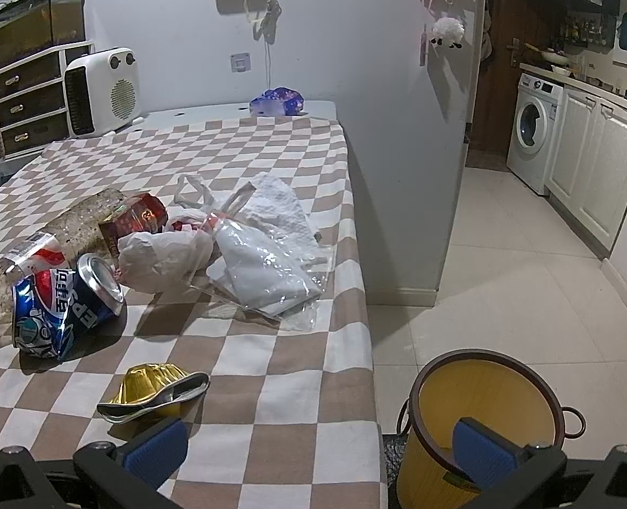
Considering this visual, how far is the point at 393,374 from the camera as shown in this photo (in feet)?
3.976

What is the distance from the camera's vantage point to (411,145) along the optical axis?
118.9 centimetres

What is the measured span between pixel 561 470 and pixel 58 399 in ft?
0.993

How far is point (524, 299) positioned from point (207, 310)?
5.157 feet

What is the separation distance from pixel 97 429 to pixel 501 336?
1.422 metres

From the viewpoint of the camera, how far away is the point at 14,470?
2.56 inches

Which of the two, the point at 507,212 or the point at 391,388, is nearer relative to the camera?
the point at 391,388

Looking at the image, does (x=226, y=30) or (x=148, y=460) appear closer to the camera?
(x=148, y=460)

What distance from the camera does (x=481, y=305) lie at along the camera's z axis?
149.9 cm

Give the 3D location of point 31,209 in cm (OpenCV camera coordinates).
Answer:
(-47.1, -9.9, 55.5)

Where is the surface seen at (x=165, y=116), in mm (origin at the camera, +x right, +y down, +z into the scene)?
(-414, -405, 1046)

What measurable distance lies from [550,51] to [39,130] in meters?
3.269

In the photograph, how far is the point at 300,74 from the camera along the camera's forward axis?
1.094m

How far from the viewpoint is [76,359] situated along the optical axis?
273mm

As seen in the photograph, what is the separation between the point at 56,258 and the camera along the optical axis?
33.3 centimetres

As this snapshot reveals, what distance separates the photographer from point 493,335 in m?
1.358

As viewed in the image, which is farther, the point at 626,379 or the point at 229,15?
the point at 626,379

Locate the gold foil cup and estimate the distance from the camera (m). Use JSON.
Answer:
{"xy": [155, 392], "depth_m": 0.223}
